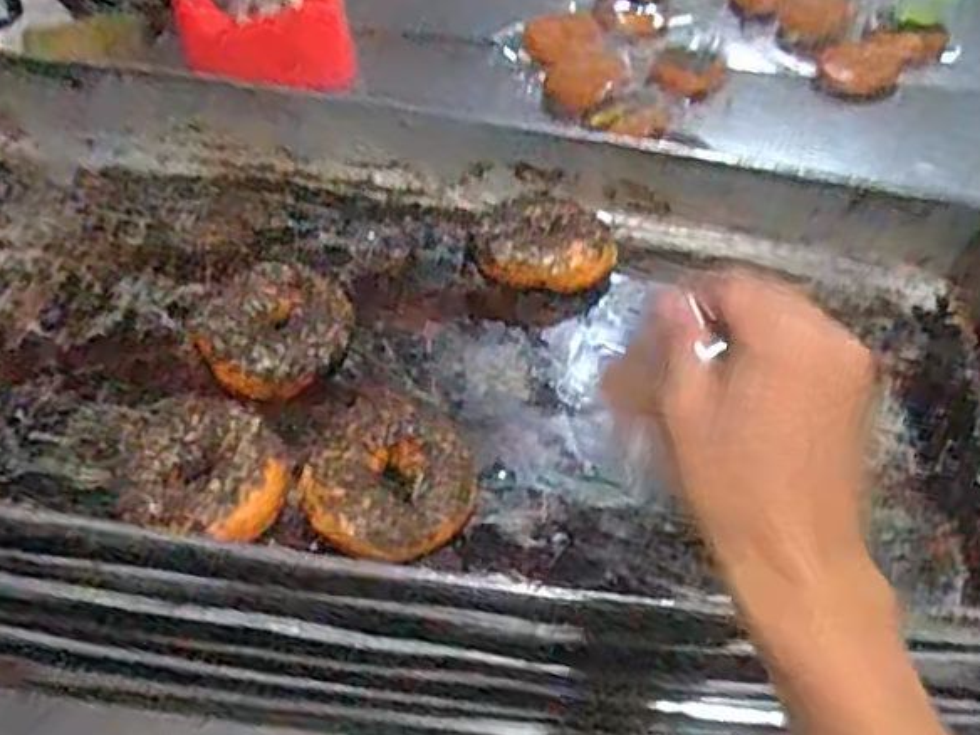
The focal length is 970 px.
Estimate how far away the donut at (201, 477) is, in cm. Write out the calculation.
Edge pixels: (116, 475), (291, 475)
Actual span: about 9.8 cm
Span in pixels = 291 - 116 = 175 px
Distance from the camera = focal length * actual span / span in pixels = 970 * 9.8 / 175 = 54.3 cm
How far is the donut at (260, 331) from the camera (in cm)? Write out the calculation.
Edge pixels: (186, 326), (355, 326)
Actual span: about 10.8 cm
Span in pixels = 355 - 186 = 169 px
Distance from the camera = focal length * actual span / span in pixels = 970 * 10.8 / 169 = 62.0 cm
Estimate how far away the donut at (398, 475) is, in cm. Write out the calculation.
Edge pixels: (292, 491), (481, 491)
Actual span: about 10.8 cm
Span in pixels = 481 - 292 = 189 px
Distance from the camera = focal length * actual span / span in pixels = 970 * 10.8 / 189 = 55.4 cm
